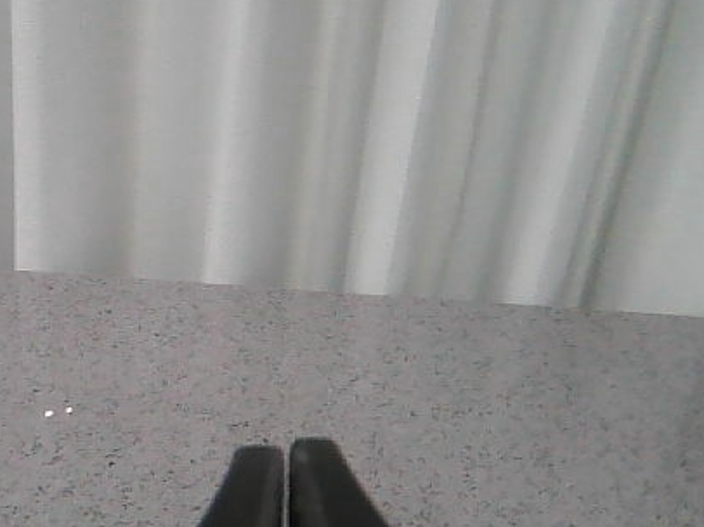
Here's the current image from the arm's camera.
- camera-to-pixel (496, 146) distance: 69.7 centimeters
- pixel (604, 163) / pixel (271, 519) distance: 65.4 centimeters
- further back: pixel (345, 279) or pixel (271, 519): pixel (345, 279)
